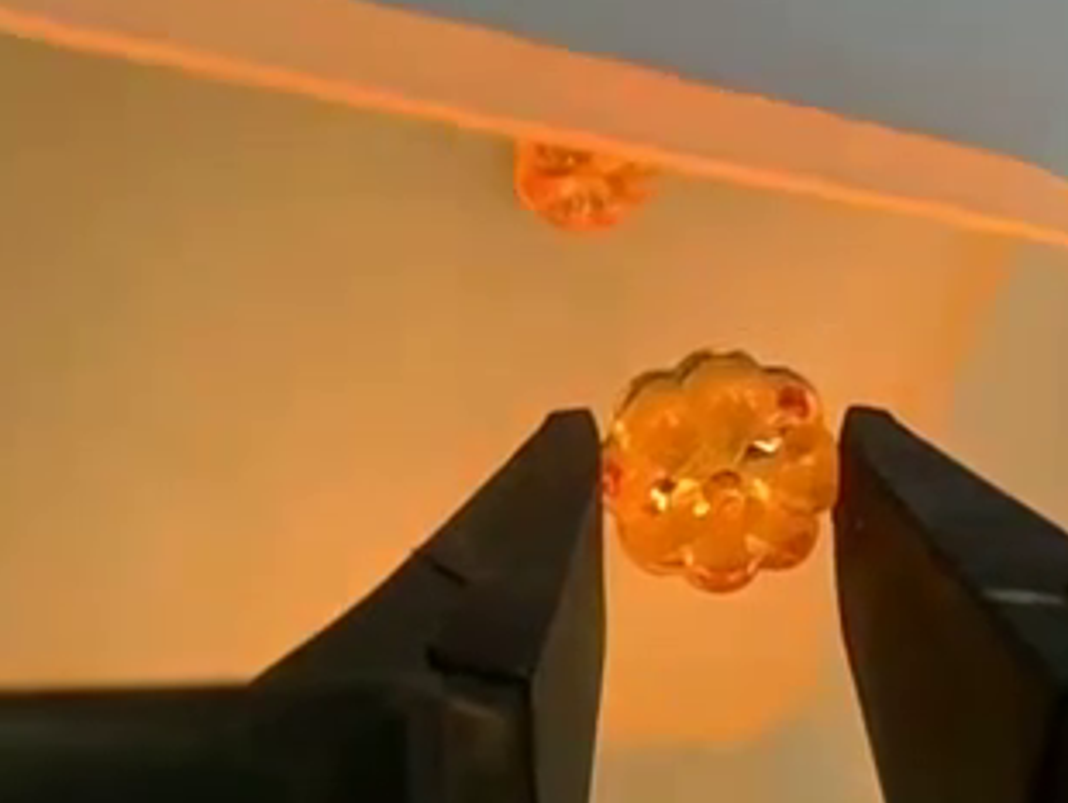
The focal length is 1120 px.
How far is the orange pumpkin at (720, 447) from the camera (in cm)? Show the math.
Actual size ≈ 2.2 cm
Endpoints: (720, 353), (720, 594)
Size in pixels = 594 - 353 = 241 px
Distance = focal length * actual size / size in pixels = 1120 * 2.2 / 241 = 10.2 cm
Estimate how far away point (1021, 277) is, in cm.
24.7
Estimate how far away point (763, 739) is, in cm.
28.9
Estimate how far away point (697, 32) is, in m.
0.197
